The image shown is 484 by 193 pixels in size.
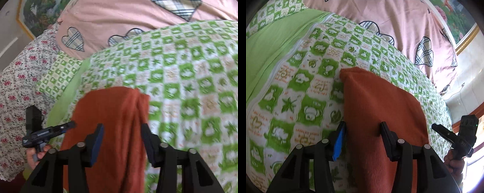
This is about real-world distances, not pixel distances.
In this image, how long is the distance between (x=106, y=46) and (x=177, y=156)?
0.536 m

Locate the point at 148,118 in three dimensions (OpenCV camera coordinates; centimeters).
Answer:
(5.7, 4.2, 18.7)

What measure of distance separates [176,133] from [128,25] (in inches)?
16.66

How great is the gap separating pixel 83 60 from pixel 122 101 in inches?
22.99

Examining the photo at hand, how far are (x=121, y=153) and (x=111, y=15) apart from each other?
1.531 feet

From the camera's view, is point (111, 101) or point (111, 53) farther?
point (111, 53)

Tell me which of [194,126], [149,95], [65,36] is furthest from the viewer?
[65,36]

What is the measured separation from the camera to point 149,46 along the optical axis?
0.309 meters

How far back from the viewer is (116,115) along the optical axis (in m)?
0.182

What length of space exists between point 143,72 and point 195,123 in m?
0.188

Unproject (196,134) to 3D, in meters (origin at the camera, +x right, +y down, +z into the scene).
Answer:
(0.118, 0.057, 0.115)

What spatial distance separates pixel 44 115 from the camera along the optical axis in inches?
21.00

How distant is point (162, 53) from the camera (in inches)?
10.05

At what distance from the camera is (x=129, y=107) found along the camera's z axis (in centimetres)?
18.3

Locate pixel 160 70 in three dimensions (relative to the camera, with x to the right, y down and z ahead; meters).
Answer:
(0.104, -0.066, 0.238)

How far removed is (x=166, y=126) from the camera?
6.25 inches

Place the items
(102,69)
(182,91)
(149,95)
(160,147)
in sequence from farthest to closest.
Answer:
(102,69) → (149,95) → (182,91) → (160,147)

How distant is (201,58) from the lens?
171 millimetres

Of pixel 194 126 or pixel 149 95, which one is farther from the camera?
pixel 149 95

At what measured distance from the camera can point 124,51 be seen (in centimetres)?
38.7

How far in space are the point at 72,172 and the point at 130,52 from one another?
1.276 feet

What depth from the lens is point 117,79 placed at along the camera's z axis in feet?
1.050
